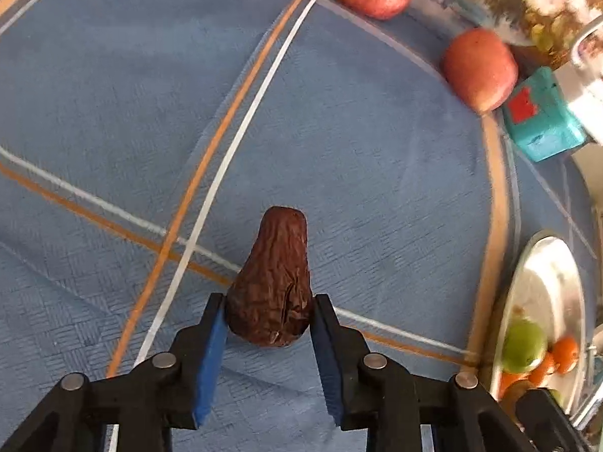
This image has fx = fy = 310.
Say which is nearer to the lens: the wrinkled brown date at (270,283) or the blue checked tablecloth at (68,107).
The wrinkled brown date
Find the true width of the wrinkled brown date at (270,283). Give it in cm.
2.8 cm
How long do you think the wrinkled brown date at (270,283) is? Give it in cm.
5.6 cm
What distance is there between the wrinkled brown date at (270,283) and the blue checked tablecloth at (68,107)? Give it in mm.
136 mm
